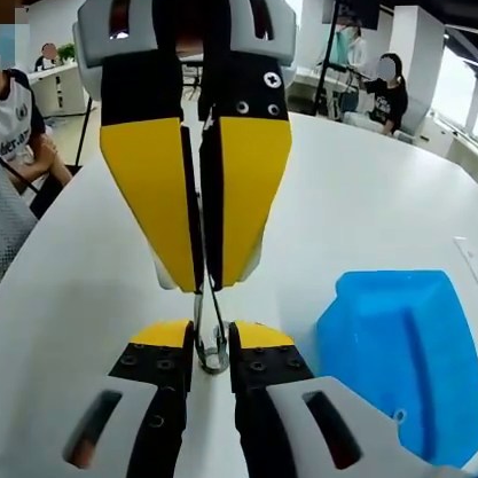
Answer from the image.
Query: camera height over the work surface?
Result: 6.2 inches.
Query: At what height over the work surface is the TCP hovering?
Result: 1.2 inches.
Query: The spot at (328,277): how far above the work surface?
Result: 0.0 inches.
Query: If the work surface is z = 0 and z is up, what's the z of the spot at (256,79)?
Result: 5.9 inches.
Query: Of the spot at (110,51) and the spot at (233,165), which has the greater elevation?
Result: The spot at (110,51).
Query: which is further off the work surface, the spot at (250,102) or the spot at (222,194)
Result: The spot at (250,102).
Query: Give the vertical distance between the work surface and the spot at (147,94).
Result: 5.7 inches.
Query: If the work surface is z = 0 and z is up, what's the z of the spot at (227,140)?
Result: 5.3 inches.
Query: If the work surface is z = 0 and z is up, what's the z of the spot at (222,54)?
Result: 6.1 inches.
